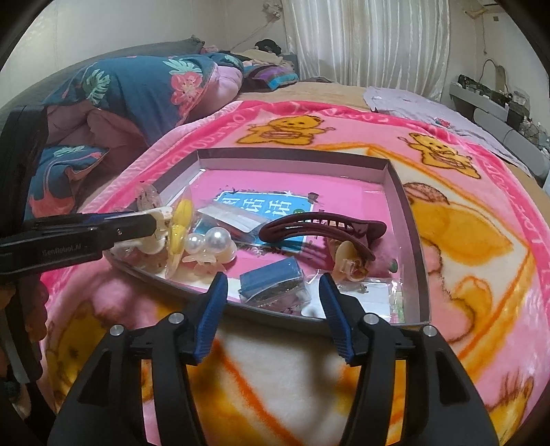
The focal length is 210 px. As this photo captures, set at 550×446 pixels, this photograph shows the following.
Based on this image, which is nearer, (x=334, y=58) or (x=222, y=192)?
(x=222, y=192)

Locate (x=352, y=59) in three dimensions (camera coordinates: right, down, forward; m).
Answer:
(0.922, -1.938, 1.754)

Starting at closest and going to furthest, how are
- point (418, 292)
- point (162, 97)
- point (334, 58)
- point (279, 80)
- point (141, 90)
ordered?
point (418, 292)
point (141, 90)
point (162, 97)
point (279, 80)
point (334, 58)

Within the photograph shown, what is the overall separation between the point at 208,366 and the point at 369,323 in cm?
11.5

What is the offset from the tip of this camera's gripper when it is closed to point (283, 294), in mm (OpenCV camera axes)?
(6, 8, 0)

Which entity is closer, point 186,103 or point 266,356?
point 266,356

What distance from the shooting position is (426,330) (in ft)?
0.197

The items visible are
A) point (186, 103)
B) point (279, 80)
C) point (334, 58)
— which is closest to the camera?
point (186, 103)

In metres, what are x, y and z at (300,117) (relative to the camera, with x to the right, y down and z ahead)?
(0.074, -0.292, 0.512)

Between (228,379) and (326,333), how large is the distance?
0.074 meters

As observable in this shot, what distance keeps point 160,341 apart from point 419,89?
296.3 centimetres

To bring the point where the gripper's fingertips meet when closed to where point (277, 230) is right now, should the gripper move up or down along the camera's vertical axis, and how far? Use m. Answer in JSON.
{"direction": "up", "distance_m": 0.032}

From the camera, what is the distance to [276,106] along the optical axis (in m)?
0.559

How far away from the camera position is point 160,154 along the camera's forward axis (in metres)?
0.421

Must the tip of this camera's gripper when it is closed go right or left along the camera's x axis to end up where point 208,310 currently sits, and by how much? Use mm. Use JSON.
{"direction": "left", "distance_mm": 29}

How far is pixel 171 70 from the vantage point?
1.305ft

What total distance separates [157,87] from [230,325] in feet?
1.763

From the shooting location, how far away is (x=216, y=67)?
533 millimetres

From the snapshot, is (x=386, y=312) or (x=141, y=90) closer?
(x=386, y=312)

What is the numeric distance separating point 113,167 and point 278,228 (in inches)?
22.24

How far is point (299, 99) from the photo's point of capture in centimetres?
78.8

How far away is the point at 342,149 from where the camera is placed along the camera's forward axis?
353mm

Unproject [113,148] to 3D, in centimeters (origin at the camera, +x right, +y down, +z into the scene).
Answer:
(-43.2, -21.0, 42.3)

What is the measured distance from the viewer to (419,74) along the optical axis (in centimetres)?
154.5

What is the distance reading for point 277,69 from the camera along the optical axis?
1.097 meters

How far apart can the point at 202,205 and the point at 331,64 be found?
2.630 metres

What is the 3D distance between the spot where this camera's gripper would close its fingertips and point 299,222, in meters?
0.060
